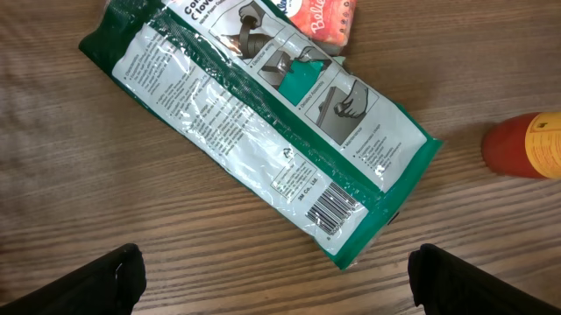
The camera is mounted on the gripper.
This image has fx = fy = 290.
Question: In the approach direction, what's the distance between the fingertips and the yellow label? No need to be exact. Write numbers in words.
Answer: Six inches

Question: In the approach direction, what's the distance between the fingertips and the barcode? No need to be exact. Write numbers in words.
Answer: Five inches

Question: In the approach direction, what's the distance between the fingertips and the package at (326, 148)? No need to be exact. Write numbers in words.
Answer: Five inches

